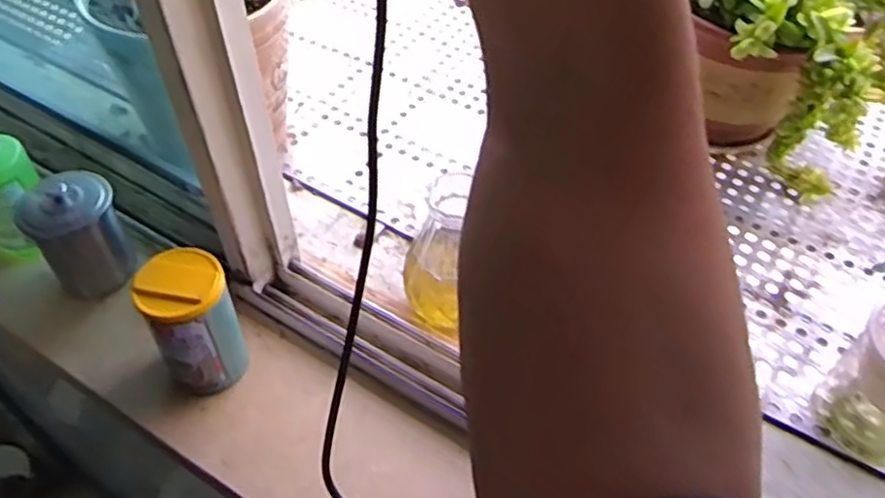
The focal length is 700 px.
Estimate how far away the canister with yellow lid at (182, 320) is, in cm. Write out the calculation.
Opposite edges: (159, 252), (232, 386)
Actual span ≈ 12.2 cm
Span in pixels = √((232 − 159)² + (386 − 252)²) = 153 px
Depth = focal length × actual span / span in pixels = 700 × 12.2 / 153 = 55.8 cm
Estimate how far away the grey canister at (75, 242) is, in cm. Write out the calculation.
Opposite edges: (40, 179), (122, 287)
Actual span ≈ 12.1 cm
Span in pixels = √((122 − 40)² + (287 − 179)²) = 136 px
Depth = focal length × actual span / span in pixels = 700 × 12.1 / 136 = 62.3 cm
